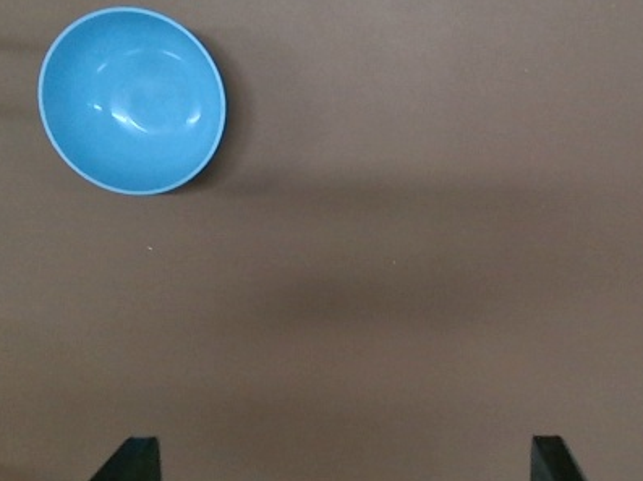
- If we moved the blue bowl seen at (132, 91) instead of the camera, which way sideways would it need to go to be horizontally centred in the photo? Return JSON.
- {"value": "right"}
- Does the blue bowl seen at (132, 91) measure narrower than 200 millimeters? Return JSON.
- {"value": true}
